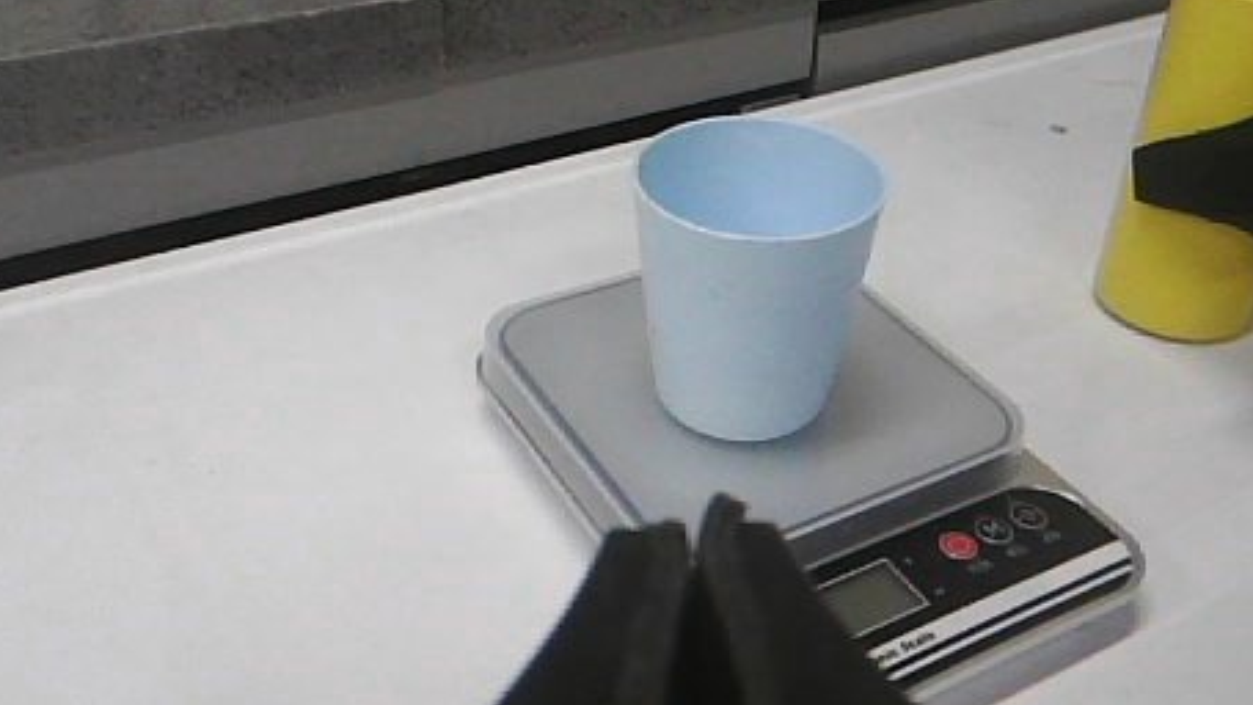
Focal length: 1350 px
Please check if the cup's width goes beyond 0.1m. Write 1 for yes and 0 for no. 0
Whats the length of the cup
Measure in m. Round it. At full length, the cup measures close to 0.10m.
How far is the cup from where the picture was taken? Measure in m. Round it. In this image, the depth of the cup is roughly 0.44m.
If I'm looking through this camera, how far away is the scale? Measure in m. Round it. The distance from the camera to the scale is 0.41m.
